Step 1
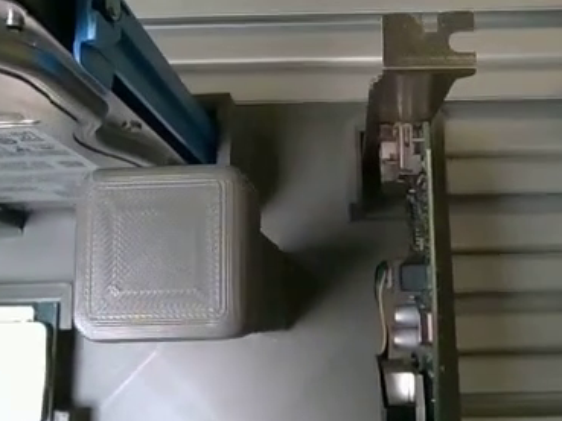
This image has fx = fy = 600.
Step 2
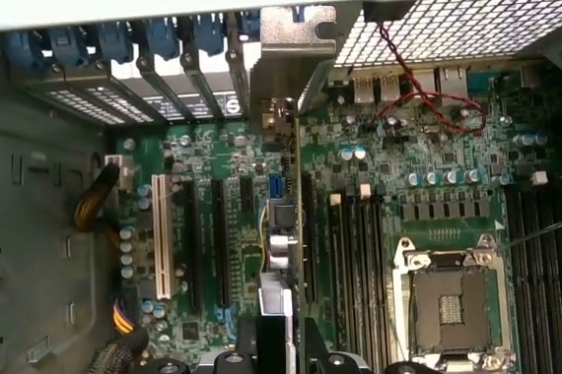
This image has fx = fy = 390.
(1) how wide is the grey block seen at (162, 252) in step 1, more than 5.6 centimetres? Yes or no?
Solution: No
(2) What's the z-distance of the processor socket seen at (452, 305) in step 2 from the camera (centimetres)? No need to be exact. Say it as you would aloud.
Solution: Twenty-seven centimetres
